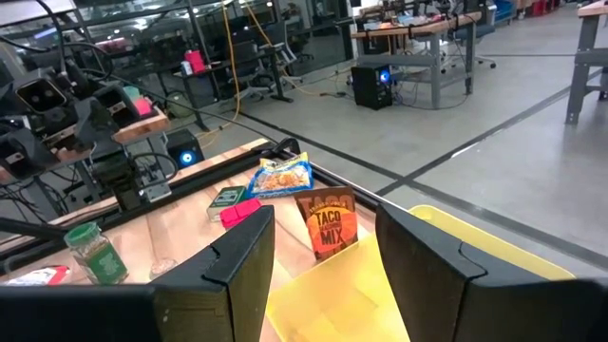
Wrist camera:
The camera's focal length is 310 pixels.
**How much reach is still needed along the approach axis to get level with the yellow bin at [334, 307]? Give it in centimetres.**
20.3 centimetres

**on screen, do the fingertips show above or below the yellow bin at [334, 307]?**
Above

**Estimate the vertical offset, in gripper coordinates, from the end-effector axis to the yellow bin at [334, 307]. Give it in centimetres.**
Down: 24.0 centimetres

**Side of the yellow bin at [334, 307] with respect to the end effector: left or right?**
Right

